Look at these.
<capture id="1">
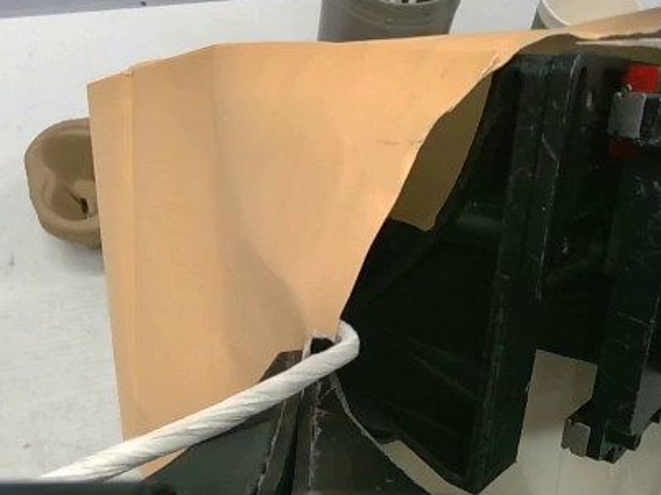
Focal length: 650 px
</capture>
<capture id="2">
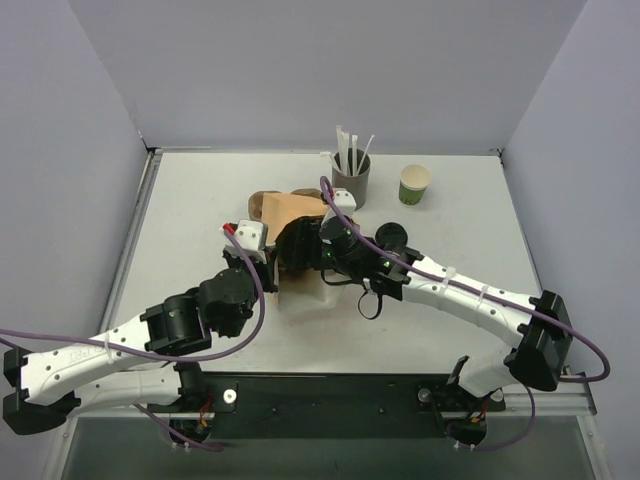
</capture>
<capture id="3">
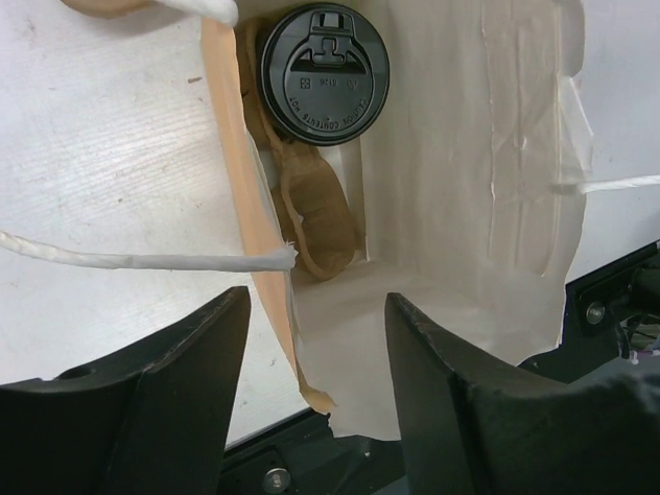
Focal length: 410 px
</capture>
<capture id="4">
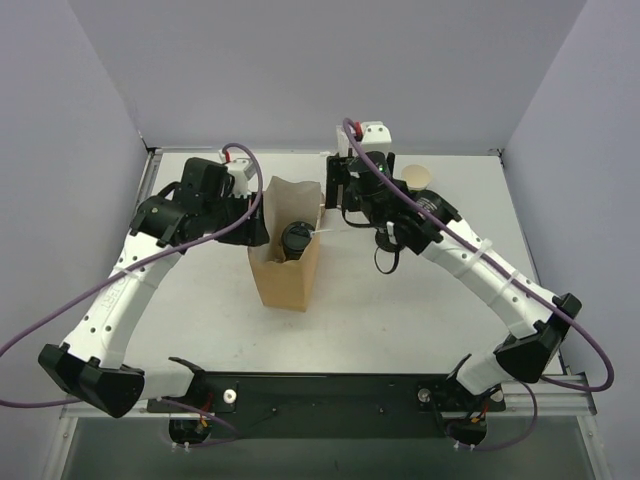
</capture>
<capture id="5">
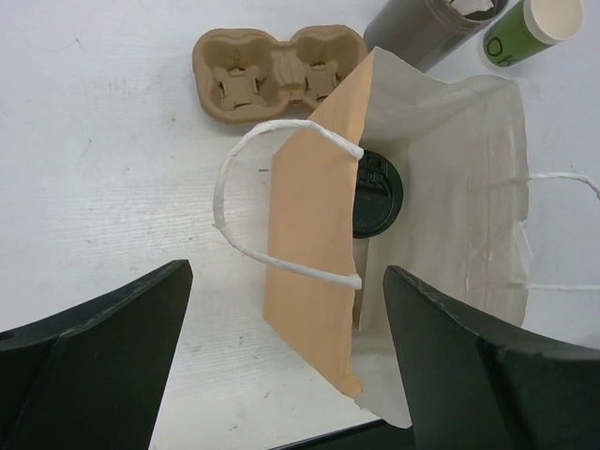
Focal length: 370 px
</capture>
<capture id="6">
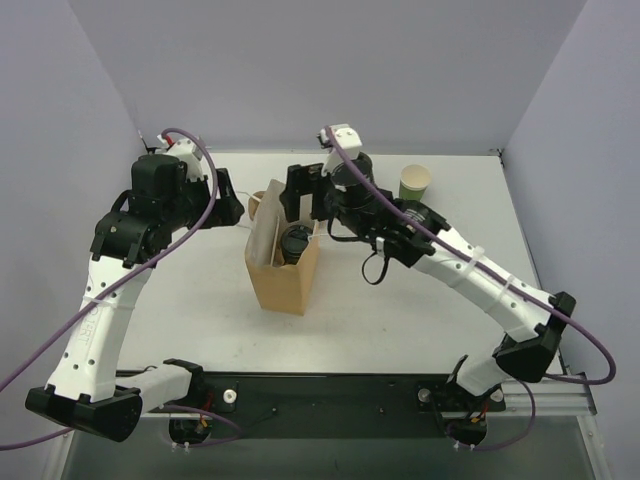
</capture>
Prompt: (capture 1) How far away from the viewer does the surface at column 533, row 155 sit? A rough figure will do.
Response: The surface at column 533, row 155 sits about 0.14 m away.

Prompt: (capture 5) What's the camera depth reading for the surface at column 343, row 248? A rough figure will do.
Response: It's about 0.22 m away.

